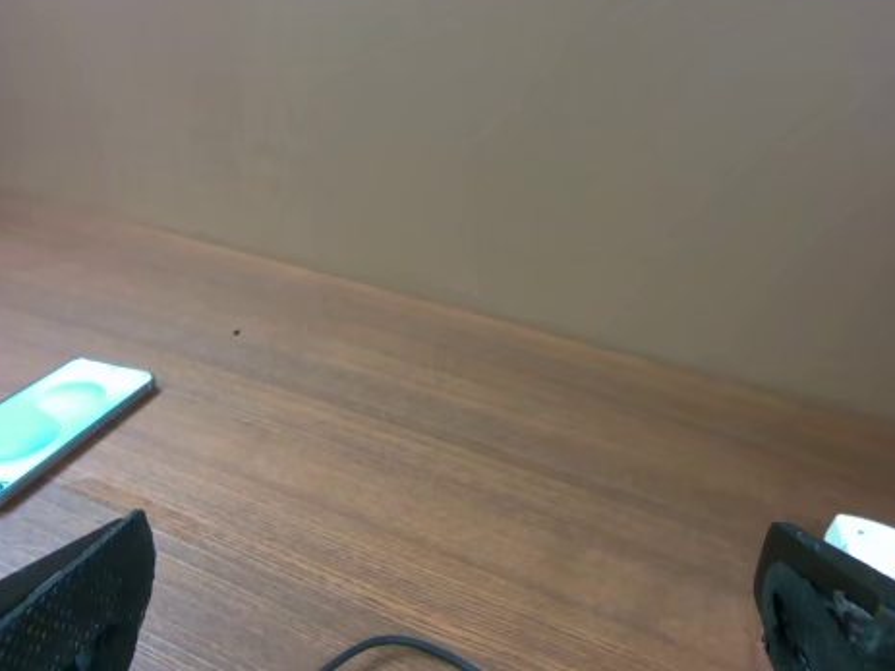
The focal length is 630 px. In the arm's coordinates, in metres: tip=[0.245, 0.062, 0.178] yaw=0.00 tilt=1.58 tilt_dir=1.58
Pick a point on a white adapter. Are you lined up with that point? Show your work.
White adapter: at (872, 542)
Spot straight below the gripper: below the picture
Gap right in the picture ≈ 0.273 m
Gap up in the picture ≈ 0.214 m
Picture right, in the arm's axes = (cos(yaw), sin(yaw)) = (cos(0.00), sin(0.00)) = (1.000, 0.000)
Picture up, in the arm's axes = (-sin(yaw), cos(yaw)) = (0.000, 1.000)
Move = gap right × picture right + gap up × picture up = 0.273 × (1.000, 0.000) + 0.214 × (0.000, 1.000) = (0.273, 0.214) m
New position = tip + move = (0.245, 0.062) + (0.273, 0.214) = (0.518, 0.276) m
Length of the move = √(0.273² + 0.214²) = 0.347 m
Lined up (within 0.02 m)? 0.347 ≥ 0.02, so no
